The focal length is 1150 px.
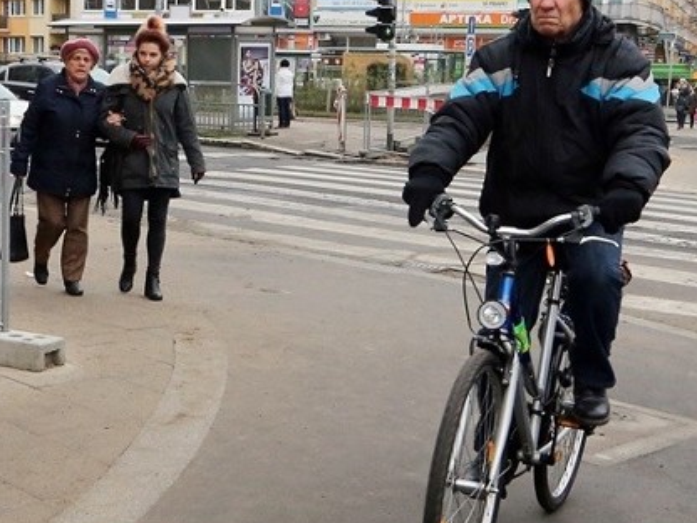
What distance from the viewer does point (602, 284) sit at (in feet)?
13.0

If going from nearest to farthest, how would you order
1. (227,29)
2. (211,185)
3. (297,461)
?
(297,461), (211,185), (227,29)

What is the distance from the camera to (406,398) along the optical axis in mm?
6025

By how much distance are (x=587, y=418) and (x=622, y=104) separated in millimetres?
1137

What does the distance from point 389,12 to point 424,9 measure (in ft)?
116

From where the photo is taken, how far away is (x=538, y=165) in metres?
4.05

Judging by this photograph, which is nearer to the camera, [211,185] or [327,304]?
[327,304]

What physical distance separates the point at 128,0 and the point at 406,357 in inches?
2323

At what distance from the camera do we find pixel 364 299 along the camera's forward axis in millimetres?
8752

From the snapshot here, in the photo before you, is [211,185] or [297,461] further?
[211,185]

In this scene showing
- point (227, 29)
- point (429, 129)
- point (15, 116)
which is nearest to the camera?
point (429, 129)

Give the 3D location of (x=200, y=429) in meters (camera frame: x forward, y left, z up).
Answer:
(5.24, 0.67, -0.77)

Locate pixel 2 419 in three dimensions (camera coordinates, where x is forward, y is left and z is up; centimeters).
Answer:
(519, 156, -71)

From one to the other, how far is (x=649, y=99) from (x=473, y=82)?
62cm

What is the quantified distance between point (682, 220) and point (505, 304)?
1214 centimetres

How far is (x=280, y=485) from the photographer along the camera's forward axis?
15.1 feet

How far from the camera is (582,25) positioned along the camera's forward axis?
3.97 m

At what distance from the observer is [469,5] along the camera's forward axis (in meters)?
56.1

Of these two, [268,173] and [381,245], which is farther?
[268,173]

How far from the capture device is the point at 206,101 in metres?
28.0

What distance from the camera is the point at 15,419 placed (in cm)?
520

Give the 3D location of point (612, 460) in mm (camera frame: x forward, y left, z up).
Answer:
(5194, -1184, -891)

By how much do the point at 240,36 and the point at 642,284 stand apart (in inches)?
772
